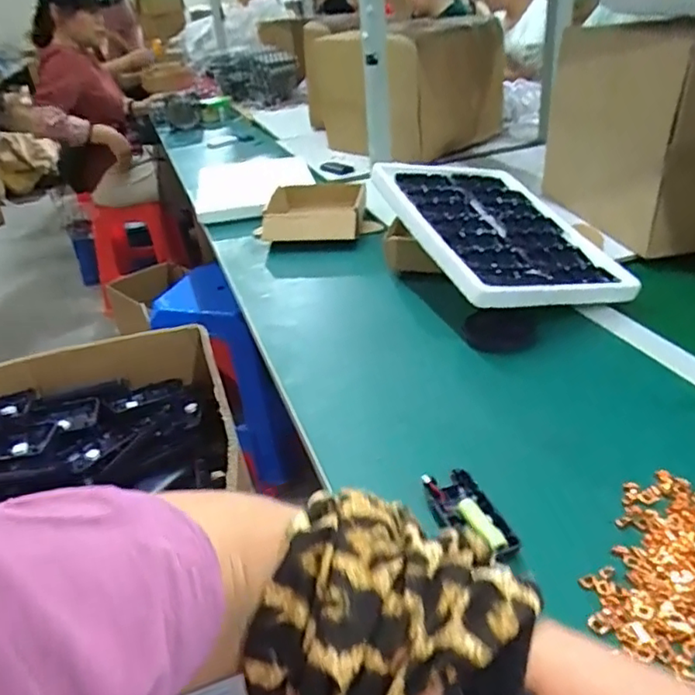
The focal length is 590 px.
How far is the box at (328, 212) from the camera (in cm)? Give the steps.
Opposite edges: (258, 229), (382, 227)
Actual size ≈ 23.0 cm
Size in the image = √((382 - 258)² + (229 - 227)²) = 124 px
Depth = focal length · actual size / size in the image = 590 · 23.0 / 124 = 109.4 cm
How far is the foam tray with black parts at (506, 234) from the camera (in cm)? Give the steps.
Opposite edges: (372, 168), (639, 291)
Actual size ≈ 42.1 cm
Size in the image = √((639 - 372)² + (291 - 168)²) = 294 px
Depth = focal length · actual size / size in the image = 590 · 42.1 / 294 = 84.5 cm
